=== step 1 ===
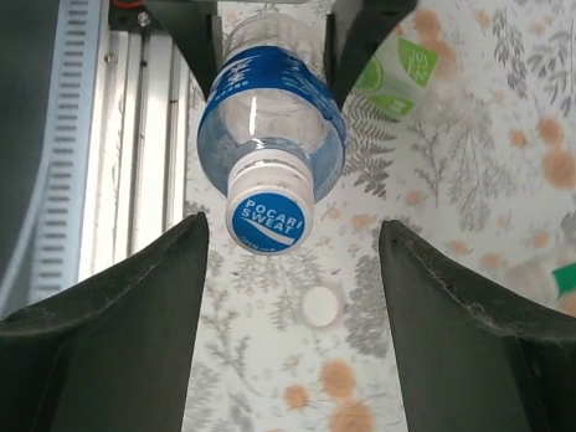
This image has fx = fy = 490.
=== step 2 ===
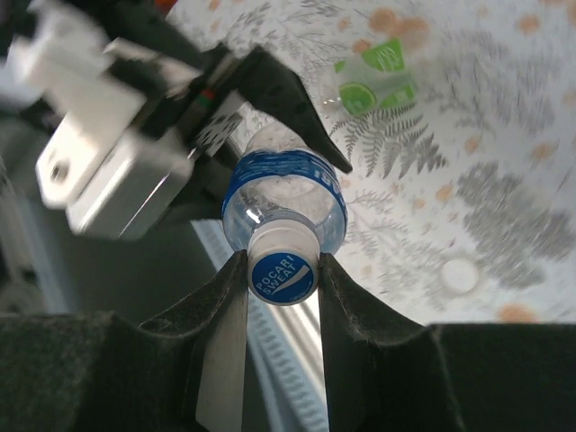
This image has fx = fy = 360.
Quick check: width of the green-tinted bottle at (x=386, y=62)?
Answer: 2.3 inches
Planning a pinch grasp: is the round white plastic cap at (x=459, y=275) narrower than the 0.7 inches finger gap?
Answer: No
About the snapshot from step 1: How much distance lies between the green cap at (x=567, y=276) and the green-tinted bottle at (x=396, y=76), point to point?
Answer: 9.2 inches
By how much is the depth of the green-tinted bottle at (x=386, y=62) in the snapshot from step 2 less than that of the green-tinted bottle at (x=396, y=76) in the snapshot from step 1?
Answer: 3.1 inches
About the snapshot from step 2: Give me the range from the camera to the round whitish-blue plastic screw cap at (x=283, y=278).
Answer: 5.4 inches
